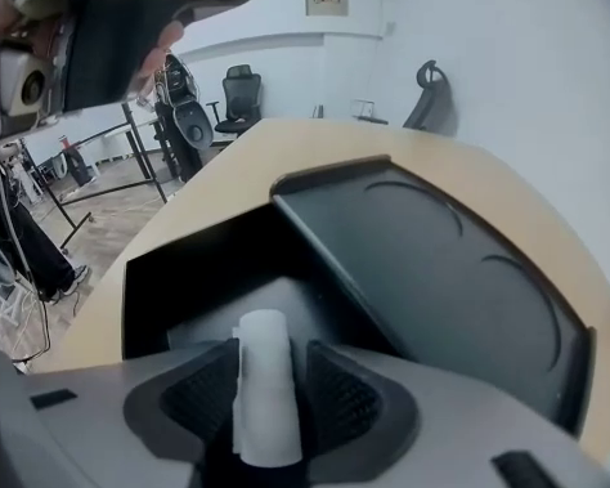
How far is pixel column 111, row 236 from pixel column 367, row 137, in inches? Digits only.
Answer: 84.5
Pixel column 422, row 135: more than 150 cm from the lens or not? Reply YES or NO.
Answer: NO
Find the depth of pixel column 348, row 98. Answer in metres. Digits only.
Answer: 2.210
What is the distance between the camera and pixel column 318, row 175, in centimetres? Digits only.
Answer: 16.6
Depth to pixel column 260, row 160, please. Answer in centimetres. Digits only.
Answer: 39.7
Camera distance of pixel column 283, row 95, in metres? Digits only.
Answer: 2.235
